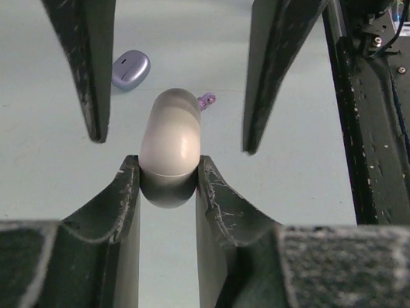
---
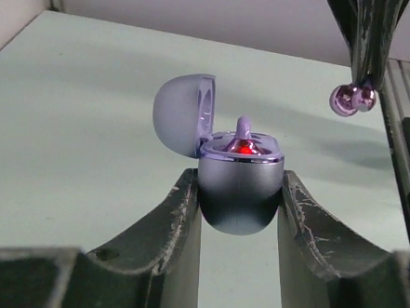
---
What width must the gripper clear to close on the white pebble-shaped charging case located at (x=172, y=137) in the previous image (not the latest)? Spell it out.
twenty-four millimetres
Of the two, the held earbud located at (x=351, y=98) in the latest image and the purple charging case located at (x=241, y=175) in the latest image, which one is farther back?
the held earbud
